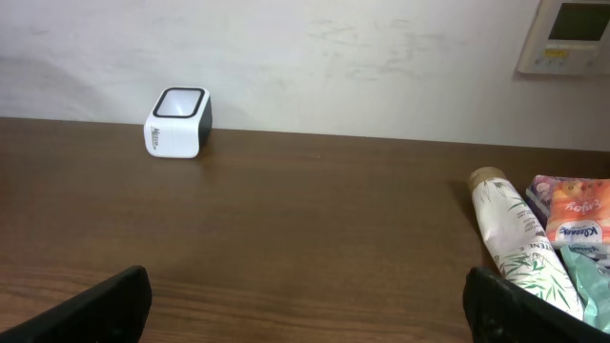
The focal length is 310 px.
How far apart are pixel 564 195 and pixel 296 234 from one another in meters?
0.303

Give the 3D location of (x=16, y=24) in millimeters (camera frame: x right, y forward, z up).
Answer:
(-538, 580, 276)

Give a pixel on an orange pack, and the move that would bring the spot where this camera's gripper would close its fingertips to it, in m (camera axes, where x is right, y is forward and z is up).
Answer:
(577, 221), offset (0.279, 0.216, -0.017)

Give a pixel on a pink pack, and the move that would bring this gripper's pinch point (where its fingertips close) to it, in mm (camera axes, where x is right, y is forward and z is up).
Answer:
[562, 188], offset (300, 257, 14)

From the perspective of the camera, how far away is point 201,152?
0.538m

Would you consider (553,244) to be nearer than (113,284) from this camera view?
No

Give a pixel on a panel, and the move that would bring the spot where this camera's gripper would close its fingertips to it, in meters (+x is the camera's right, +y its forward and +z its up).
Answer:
[572, 33], offset (0.430, 0.393, 0.252)

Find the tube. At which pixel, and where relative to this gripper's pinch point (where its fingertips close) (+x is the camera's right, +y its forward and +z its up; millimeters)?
(519, 242), offset (223, 219, -39)

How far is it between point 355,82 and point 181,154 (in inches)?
13.26

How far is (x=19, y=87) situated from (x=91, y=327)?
807mm

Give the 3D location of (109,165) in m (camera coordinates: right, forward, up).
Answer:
(-0.310, 0.493, 0.008)

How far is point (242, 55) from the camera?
57.7 cm

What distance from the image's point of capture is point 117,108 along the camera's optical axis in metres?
0.642

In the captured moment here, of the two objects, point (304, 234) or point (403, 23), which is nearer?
point (304, 234)

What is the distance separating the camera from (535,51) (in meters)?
0.506

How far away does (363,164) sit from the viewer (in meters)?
0.520

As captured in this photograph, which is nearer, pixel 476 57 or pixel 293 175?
pixel 293 175

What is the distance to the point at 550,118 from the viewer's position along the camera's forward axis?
573 millimetres

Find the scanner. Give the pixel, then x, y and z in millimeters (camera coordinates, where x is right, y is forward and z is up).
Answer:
(178,121), at (-201, 502, 80)

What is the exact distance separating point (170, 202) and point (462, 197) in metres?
0.407

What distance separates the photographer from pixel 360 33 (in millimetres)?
536

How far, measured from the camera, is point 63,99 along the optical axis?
0.642m

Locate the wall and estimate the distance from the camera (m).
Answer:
(334, 57), 0.558 m
